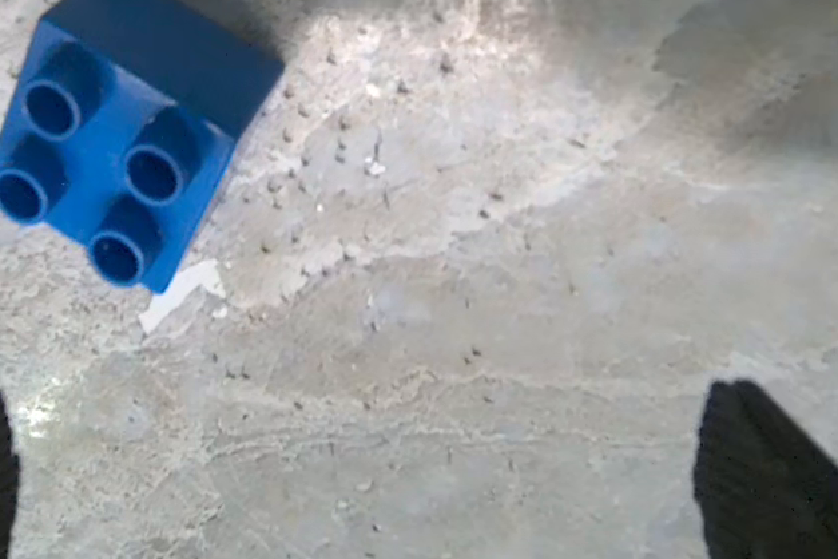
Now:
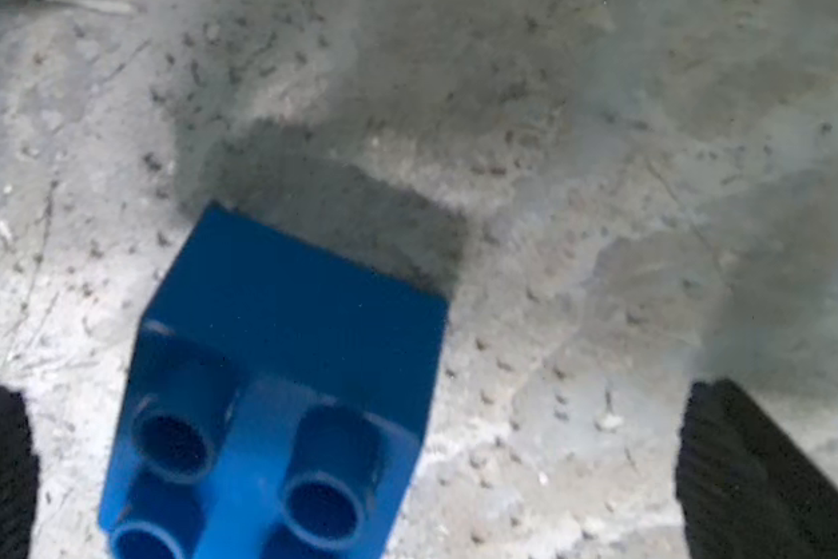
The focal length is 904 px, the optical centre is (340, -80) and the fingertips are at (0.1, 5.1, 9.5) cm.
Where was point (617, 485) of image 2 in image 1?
[374, 219]
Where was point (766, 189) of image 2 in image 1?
[510, 2]
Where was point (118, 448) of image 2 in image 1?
[3, 128]
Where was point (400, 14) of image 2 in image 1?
out of view
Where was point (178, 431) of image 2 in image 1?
[54, 98]
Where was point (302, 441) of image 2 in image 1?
[146, 128]
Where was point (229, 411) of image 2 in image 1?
[95, 97]
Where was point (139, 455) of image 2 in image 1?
[21, 119]
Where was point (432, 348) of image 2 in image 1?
[252, 89]
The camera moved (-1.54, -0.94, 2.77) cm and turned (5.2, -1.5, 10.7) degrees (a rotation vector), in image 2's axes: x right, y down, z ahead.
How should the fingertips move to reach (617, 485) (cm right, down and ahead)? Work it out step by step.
Match in image 1: (374, 219)
Lens distortion: small
Corrected for the turn = (374, 219) rotated by (-5.2, 1.5, -10.7) degrees = (464, 299)
Disparity in y = 299 − 485 = -186 px
Pixels from centre = 299 − (-80) = 379 px
Depth = (focal length × move down − pixels from centre × move ahead) / disparity = (904 × (-0.94) − 379 × 2.77) / (-186) = (-849.76 − 1049.83) / (-186) = -1899.59 / (-186) = 10.2 cm
Right of the camera ≈ 3.1 cm
Down from the camera ≈ 5.9 cm
From the fingertips = (right, down, depth) − fingertips = (3.1, 5.9, 10.2) − (0.1, 5.1, 9.5) = (3.0, 0.8, 0.7) cm
Is that point where the fingertips would close? maybe
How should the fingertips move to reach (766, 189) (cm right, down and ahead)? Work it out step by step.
Match in image 1: (510, 2)
Lens distortion: small
Corrected for the turn = (510, 2) rotated by (-5.2, 1.5, -10.7) degrees = (557, 50)
Disparity in x = 557 − 766 = -209 px
Pixels from centre = 557 − 340 = 217 px
Depth = (focal length × move right − pixels from centre × move ahead) / disparity = (904 × (-1.54) − 217 × 2.77) / (-209) = (-1392.16 − 601.09) / (-209) = -1993.25 / (-209) = 9.5 cm
Right of the camera ≈ 4.5 cm
Down from the camera ≈ 2.6 cm
From the fingertips = (right, down, depth) − fingertips = (4.5, 2.6, 9.5) − (0.1, 5.1, 9.5) = (4.4, -2.5, 0.0) cm
Is that point where the fingertips would close? no
